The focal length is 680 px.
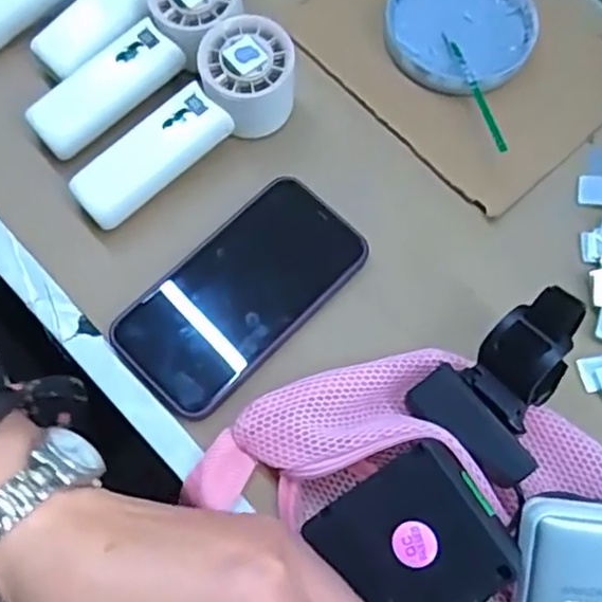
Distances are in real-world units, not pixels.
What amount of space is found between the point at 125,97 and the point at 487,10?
0.256m

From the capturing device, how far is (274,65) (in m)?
0.403

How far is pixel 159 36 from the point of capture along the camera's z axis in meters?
0.419

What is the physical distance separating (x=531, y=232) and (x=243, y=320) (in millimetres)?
191

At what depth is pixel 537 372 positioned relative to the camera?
0.333 metres

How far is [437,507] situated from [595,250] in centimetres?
20.9

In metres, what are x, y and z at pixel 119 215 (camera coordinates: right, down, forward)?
(-0.110, -0.052, 0.407)

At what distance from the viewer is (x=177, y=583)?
8.88 inches

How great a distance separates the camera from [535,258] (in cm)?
42.1

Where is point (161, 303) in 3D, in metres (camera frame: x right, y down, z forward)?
(-0.081, 0.001, 0.388)

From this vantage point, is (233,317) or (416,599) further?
(233,317)

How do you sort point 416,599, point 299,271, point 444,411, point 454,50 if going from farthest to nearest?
point 454,50 > point 299,271 > point 444,411 > point 416,599

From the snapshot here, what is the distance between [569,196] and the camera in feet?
1.438

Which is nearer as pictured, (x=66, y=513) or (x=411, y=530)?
(x=66, y=513)

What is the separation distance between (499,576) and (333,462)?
93mm

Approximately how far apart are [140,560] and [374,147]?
1.024 ft

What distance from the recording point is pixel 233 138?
0.433 meters

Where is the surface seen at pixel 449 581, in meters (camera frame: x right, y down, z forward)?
(0.067, 0.126, 0.304)

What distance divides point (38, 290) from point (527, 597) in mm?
315

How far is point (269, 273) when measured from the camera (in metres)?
0.401

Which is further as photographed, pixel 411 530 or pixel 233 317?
pixel 233 317

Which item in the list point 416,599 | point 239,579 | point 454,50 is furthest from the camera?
point 454,50

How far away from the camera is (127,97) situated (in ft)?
1.391
